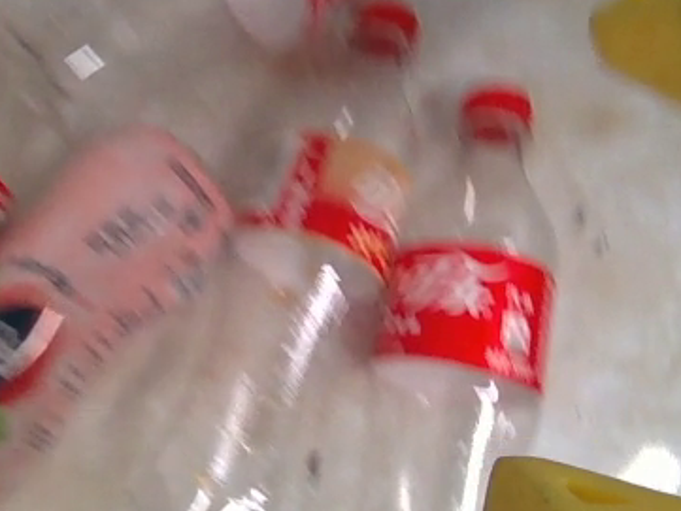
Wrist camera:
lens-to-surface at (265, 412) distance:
30.7 centimetres
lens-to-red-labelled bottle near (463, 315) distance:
27.1 centimetres
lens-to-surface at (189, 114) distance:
34.4 centimetres
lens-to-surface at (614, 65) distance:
16.9 centimetres
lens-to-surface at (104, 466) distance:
28.9 centimetres
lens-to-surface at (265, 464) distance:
30.1 centimetres
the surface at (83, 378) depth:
26.2 centimetres
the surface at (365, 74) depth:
36.7 centimetres
